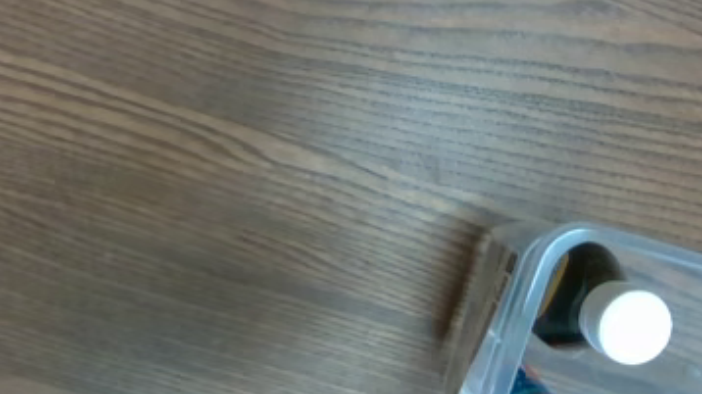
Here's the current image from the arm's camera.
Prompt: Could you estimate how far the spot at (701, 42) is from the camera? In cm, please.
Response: 35.0 centimetres.

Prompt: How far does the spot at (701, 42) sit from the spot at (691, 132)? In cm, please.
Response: 4.9 centimetres.

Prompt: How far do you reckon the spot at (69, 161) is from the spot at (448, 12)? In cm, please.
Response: 20.7 centimetres.

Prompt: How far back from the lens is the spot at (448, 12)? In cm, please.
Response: 33.7 centimetres.

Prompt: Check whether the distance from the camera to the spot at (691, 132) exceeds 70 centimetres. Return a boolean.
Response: False

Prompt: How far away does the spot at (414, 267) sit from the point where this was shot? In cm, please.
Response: 34.6 centimetres.

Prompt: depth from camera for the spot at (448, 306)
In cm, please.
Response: 34.9 centimetres.

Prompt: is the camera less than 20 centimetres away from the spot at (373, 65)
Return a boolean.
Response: False

